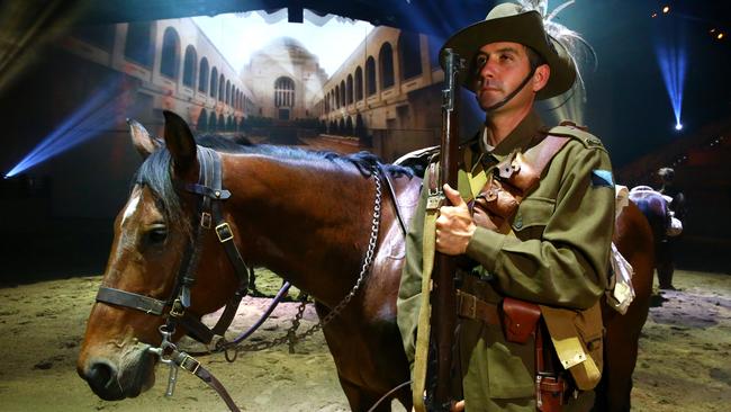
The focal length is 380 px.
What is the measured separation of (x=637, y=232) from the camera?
2.96m

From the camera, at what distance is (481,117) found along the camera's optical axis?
11.6 meters

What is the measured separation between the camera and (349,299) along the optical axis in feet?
6.13

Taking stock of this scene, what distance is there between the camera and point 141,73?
37.1 ft

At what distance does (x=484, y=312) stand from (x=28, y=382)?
16.0ft

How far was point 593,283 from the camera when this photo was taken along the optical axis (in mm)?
1179

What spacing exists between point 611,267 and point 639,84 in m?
15.9

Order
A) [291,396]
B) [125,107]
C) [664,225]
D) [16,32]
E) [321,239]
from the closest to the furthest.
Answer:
[321,239]
[291,396]
[664,225]
[16,32]
[125,107]

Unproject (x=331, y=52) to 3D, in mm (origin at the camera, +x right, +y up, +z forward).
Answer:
(-999, 4472, 11211)

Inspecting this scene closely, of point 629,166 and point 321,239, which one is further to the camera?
point 629,166

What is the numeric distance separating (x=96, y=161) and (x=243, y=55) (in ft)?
19.2

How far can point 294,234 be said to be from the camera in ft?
5.92

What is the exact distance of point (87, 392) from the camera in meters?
3.80

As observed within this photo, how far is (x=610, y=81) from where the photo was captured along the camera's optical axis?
14.1 meters

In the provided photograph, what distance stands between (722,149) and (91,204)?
2033 centimetres

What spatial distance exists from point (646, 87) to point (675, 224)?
10.1 metres

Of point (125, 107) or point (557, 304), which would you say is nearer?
point (557, 304)

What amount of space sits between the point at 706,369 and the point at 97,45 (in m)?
15.5

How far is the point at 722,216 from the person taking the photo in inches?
469

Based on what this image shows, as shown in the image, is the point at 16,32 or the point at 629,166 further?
the point at 629,166

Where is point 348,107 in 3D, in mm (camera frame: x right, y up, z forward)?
(-525, 2962, 11586)

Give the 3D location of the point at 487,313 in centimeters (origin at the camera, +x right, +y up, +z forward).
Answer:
(42, -37, 132)

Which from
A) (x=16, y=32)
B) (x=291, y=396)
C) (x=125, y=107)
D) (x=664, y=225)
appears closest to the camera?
(x=291, y=396)
